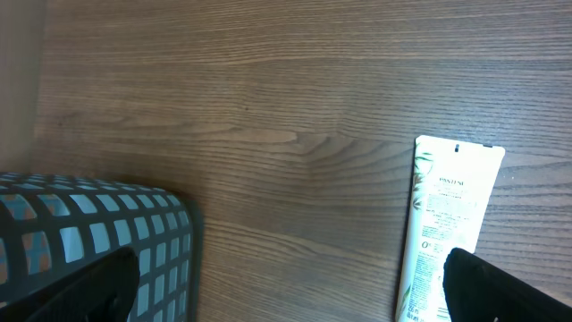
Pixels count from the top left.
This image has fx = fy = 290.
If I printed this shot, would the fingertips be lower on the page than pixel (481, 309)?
No.
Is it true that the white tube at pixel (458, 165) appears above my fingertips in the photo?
Yes.
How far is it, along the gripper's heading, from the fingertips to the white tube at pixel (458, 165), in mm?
Measured along the approach axis, the fingertips are short of the white tube at pixel (458, 165) by 179 mm.
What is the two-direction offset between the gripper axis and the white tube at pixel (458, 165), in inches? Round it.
In the gripper frame, pointing the fingers straight at the white tube at pixel (458, 165) calls for a shift of 7 in right and 2 in down.
